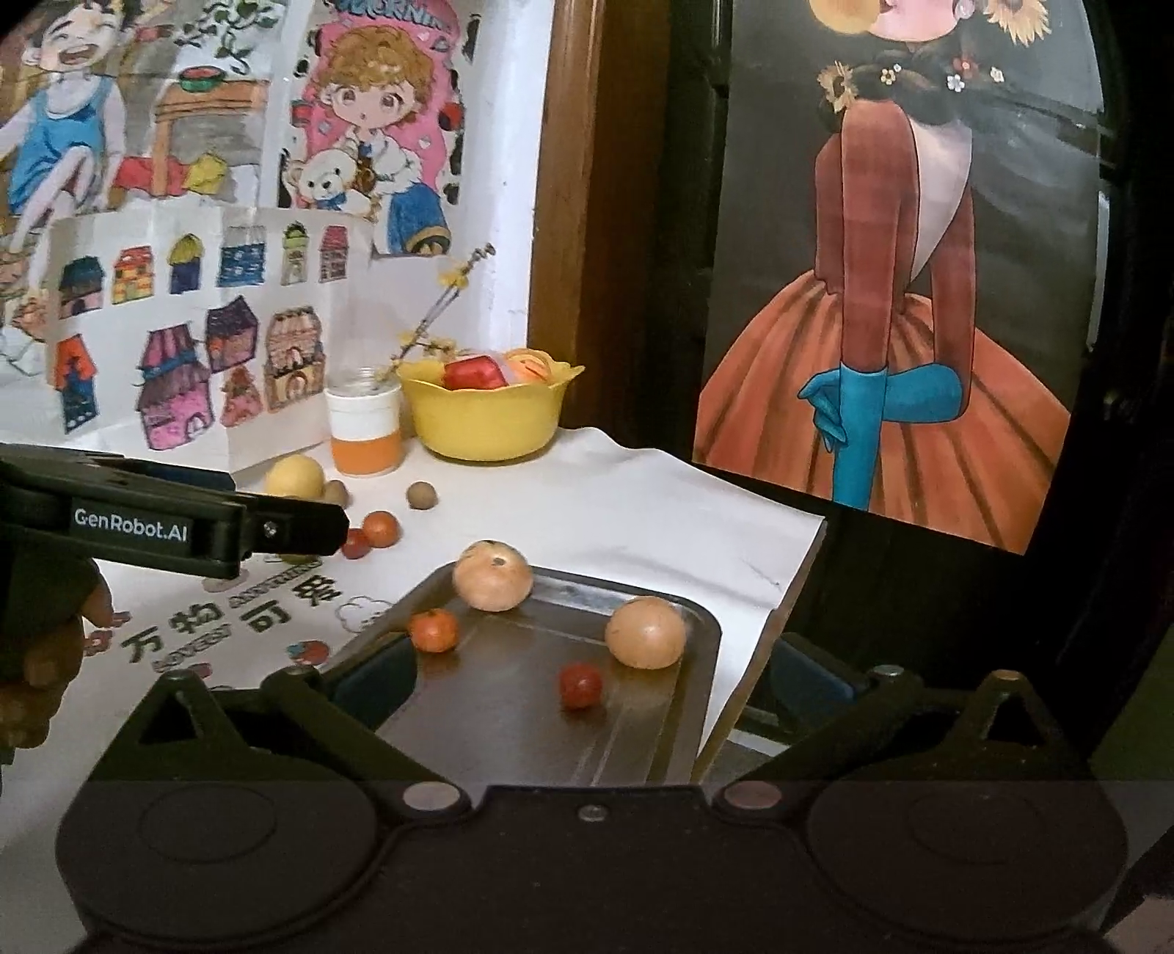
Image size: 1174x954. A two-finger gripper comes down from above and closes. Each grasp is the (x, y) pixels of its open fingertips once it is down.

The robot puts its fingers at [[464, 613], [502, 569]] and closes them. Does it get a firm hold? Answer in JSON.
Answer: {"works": true}

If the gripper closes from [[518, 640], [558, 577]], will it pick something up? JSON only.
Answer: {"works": false, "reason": "misses"}

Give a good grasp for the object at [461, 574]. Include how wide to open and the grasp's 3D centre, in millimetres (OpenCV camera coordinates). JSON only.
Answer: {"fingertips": [[442, 578], [551, 594]], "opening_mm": 78, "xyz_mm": [-67, 55, 373]}

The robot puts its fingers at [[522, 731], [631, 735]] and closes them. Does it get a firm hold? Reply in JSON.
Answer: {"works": false, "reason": "misses"}

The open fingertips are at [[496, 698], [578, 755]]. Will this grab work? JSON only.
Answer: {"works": false, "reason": "misses"}

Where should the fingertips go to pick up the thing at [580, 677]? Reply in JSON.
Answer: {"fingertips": [[543, 669], [620, 722]]}

